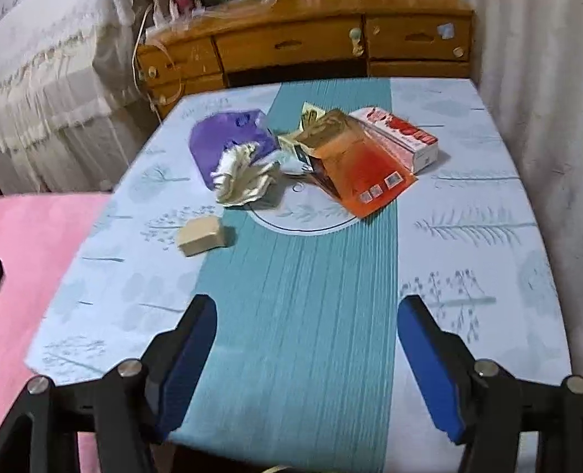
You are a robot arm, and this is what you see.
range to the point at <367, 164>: 415 mm
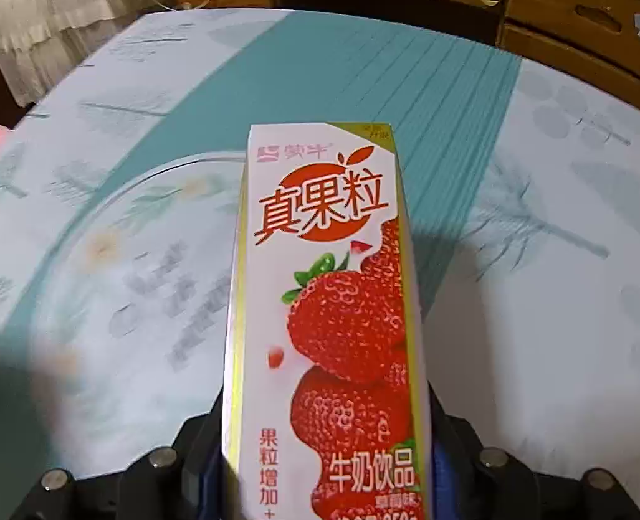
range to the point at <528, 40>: 533 mm
